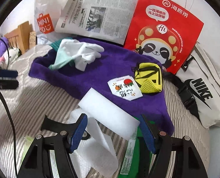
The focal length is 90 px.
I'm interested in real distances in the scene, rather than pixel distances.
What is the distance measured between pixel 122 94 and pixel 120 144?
10.2 centimetres

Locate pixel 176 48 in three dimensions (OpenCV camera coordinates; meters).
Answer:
(0.217, -0.139, 0.218)

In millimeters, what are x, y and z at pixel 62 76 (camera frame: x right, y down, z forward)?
(-93, -25, 157)

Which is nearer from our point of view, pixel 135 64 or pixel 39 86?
pixel 39 86

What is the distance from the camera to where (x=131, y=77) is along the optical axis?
21.8 centimetres

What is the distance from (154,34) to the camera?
0.743 ft

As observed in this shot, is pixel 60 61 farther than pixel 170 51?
No

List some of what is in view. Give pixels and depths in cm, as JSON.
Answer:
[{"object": "white cloth", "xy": [96, 150], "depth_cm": 11.6}, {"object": "white foam block", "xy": [109, 113], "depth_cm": 11.5}, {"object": "green packet", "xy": [131, 157], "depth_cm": 11.6}]

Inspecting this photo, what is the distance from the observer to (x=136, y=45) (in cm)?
27.5

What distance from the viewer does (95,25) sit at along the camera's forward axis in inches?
10.45

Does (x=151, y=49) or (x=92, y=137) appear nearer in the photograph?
(x=92, y=137)

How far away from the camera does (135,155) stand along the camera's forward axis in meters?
0.12

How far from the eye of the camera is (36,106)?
141 mm

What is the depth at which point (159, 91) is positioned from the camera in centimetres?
18.0

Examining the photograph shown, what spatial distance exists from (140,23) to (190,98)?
28.8 centimetres

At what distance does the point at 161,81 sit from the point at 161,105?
0.216 ft

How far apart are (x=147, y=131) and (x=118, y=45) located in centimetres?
30.2

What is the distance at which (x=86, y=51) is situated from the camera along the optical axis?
0.736ft
